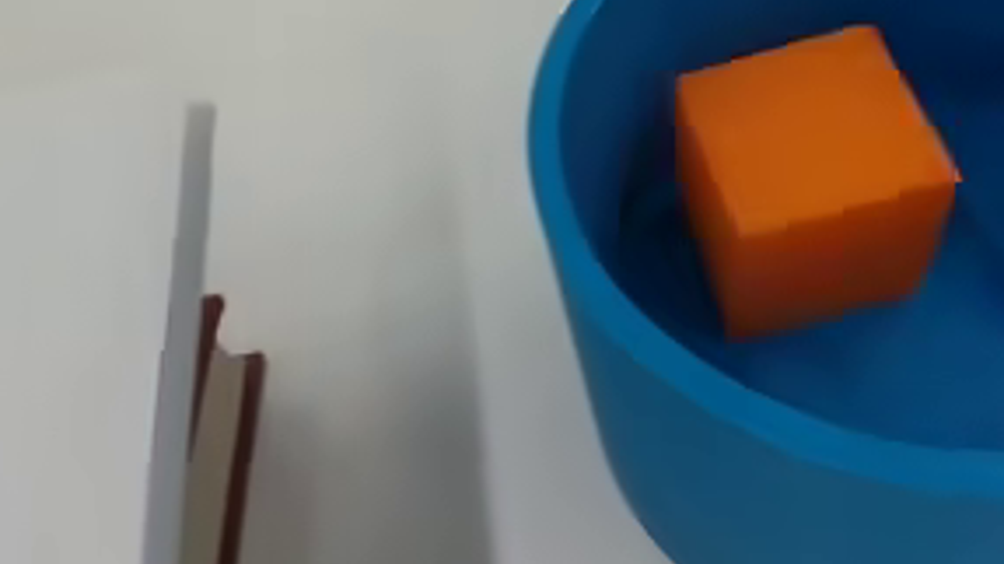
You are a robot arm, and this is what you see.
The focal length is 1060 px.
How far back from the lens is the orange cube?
9.9 in
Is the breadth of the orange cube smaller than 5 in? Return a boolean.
true
